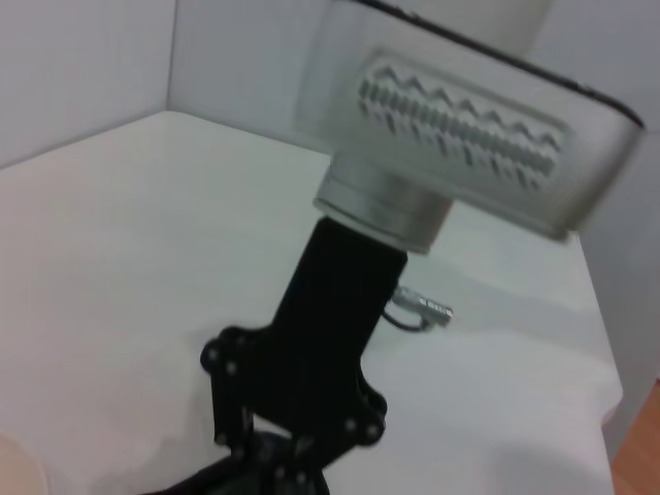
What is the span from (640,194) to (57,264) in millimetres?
690

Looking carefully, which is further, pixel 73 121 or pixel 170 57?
pixel 170 57

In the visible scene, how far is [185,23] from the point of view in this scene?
866 millimetres

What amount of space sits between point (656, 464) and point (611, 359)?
938mm

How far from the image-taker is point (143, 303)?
1.520 feet

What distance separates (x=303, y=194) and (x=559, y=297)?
298 millimetres

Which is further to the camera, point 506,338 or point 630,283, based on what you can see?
point 630,283

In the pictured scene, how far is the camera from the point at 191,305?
1.555 ft

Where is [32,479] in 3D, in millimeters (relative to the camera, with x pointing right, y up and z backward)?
(-104, -82, -227)

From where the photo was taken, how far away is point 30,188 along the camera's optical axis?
591 mm

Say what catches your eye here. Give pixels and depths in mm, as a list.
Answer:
- rag [242,477]: 290 mm

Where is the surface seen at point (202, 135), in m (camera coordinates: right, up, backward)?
(-0.161, 0.153, -0.840)

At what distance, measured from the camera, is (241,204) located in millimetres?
663

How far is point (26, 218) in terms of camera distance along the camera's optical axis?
0.538m

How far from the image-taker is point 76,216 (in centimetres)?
56.2

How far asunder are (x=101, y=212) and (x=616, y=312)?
26.81 inches

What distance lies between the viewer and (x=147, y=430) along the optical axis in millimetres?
354

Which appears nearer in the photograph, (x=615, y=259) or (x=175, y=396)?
(x=175, y=396)
